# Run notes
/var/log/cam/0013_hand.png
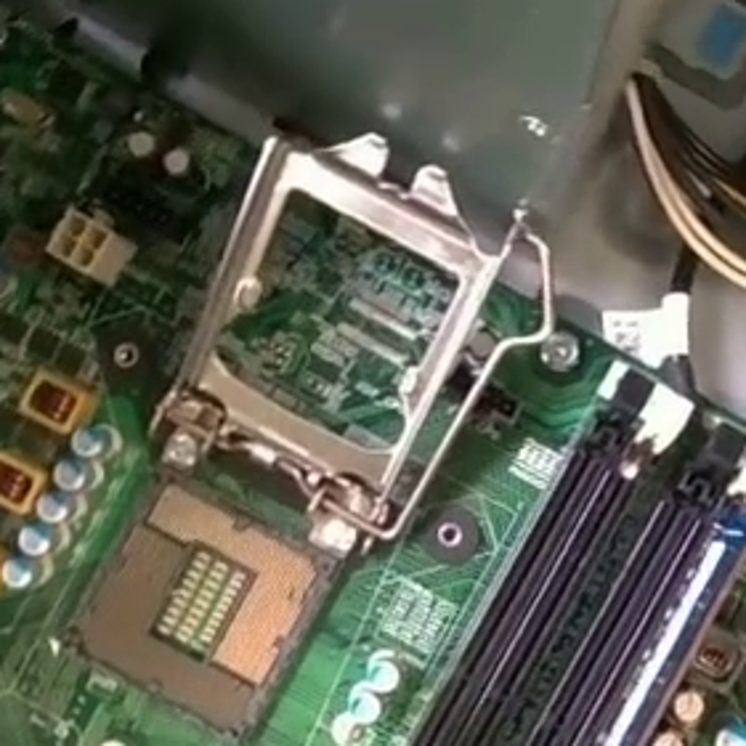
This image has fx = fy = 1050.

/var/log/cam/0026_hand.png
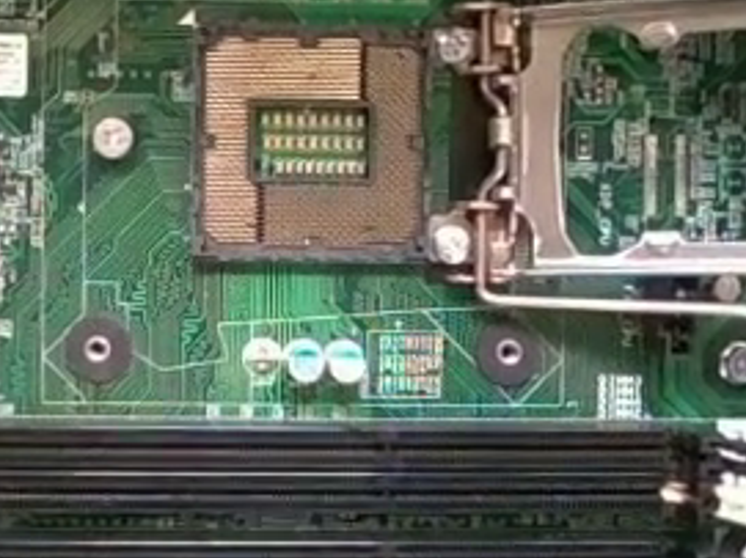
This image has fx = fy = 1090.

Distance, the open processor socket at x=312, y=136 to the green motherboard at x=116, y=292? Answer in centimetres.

4.5

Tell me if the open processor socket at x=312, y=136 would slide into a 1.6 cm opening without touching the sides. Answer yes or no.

no

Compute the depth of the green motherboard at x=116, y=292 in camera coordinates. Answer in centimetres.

19.7

